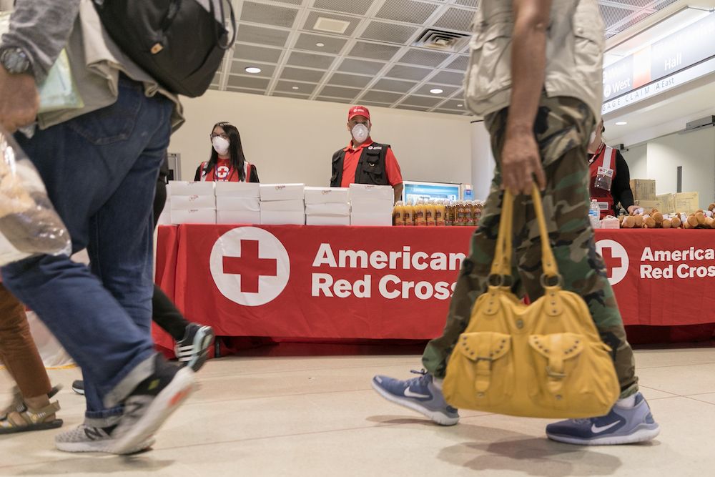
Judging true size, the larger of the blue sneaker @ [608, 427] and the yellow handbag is the yellow handbag.
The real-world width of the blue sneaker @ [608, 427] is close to 9 cm.
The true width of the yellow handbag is 39 cm.
